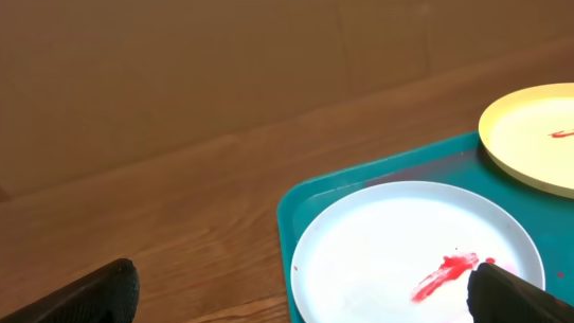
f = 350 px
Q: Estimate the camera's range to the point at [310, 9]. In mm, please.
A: 551 mm
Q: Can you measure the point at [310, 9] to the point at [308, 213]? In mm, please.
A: 350 mm
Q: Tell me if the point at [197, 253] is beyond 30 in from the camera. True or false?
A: false
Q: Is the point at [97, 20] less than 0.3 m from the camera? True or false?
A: false
